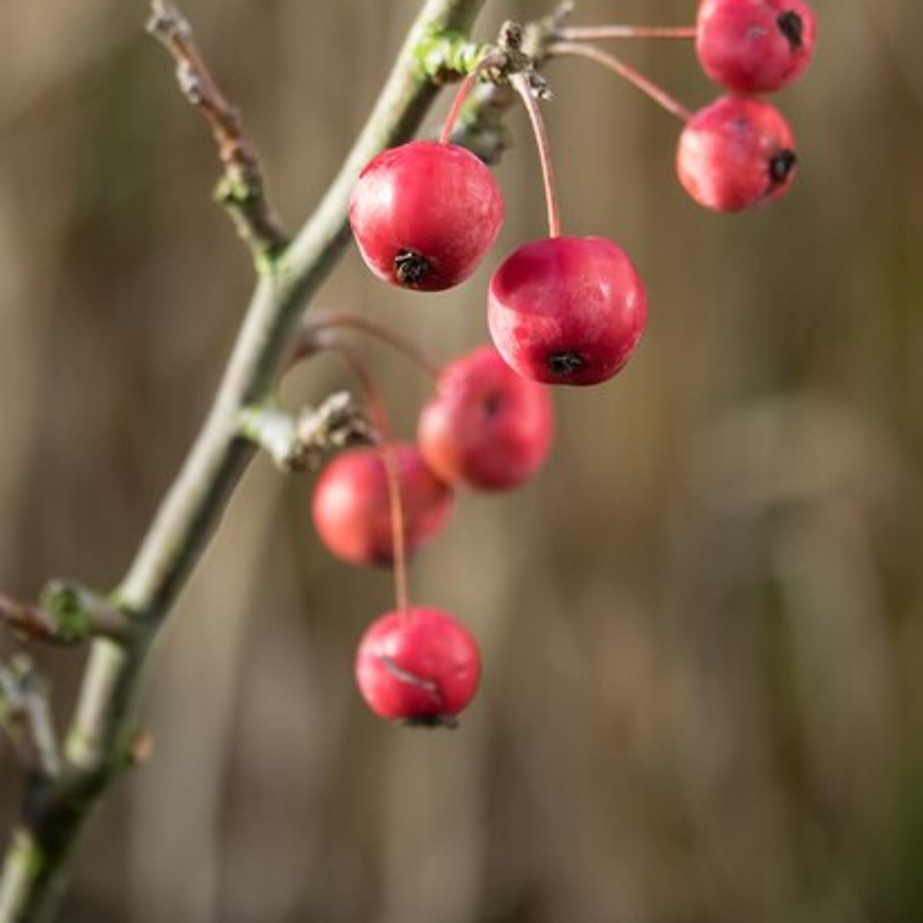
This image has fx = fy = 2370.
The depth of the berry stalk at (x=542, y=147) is 21.2 cm.
